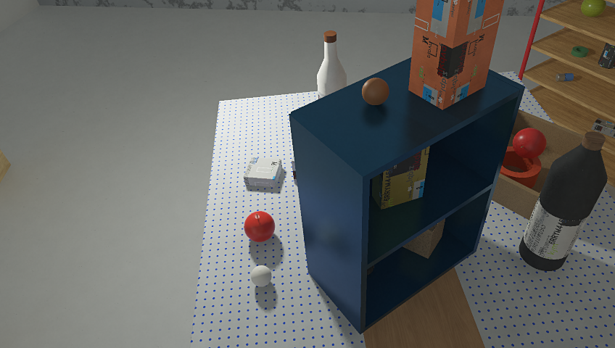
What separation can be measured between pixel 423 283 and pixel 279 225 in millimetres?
347

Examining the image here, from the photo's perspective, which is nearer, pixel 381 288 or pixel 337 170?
pixel 337 170

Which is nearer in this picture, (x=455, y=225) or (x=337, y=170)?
(x=337, y=170)

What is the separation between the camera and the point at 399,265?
94.0 cm

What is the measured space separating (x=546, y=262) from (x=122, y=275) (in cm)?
147.2

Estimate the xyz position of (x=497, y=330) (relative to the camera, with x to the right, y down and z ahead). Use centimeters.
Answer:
(34.9, 28.8, 83.7)

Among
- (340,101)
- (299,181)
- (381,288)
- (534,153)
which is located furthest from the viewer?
(534,153)

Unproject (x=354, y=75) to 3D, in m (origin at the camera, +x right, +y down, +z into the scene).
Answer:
(0.274, -0.580, 2.673)

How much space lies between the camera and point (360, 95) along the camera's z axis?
2.302 feet

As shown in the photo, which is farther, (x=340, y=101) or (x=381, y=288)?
(x=381, y=288)

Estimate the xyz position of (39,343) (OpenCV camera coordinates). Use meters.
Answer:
(-0.921, 0.582, 1.568)

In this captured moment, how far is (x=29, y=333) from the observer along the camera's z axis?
62.97 inches

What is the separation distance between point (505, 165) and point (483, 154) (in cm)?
38.4

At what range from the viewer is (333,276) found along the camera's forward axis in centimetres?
83.4

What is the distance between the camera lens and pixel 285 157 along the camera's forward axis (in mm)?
1231

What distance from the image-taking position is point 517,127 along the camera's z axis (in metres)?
1.206

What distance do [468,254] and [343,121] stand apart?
47.3cm

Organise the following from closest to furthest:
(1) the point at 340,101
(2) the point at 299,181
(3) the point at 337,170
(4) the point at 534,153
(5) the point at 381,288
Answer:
(3) the point at 337,170 → (1) the point at 340,101 → (2) the point at 299,181 → (5) the point at 381,288 → (4) the point at 534,153

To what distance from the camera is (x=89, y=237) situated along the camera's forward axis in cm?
190.3

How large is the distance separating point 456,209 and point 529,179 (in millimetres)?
367

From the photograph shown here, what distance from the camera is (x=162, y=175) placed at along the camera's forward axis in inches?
84.79

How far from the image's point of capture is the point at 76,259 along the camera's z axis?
182.4 cm

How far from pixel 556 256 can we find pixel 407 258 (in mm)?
282
